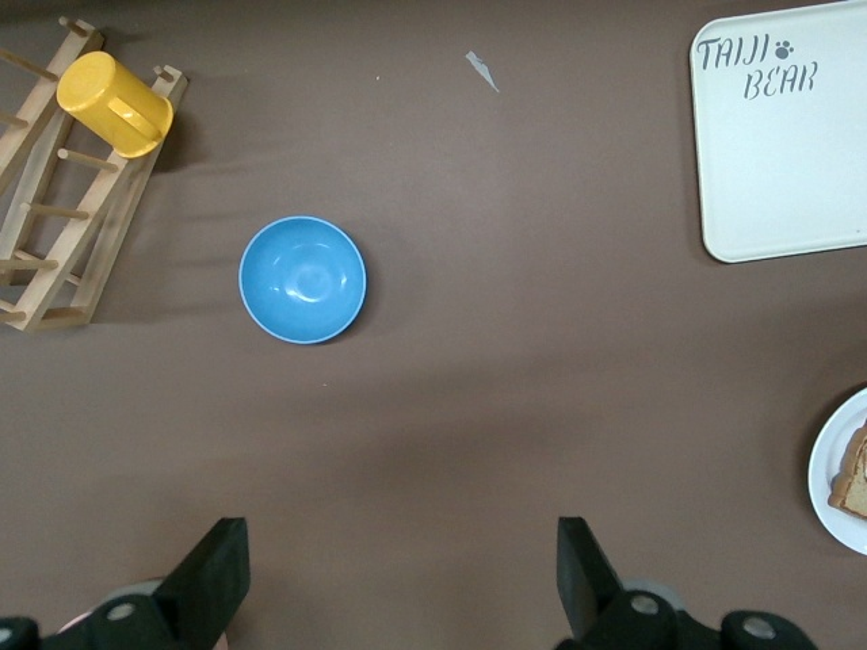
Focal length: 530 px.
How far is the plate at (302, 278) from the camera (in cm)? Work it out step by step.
True size ≈ 13.7 cm
Edge pixels: (302, 215), (302, 343)
Apparent size = 343 - 215 = 128 px
Depth = focal length * true size / apparent size = 530 * 13.7 / 128 = 56.7 cm
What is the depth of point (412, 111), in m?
0.579
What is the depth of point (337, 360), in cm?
61.0
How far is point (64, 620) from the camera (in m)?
0.643
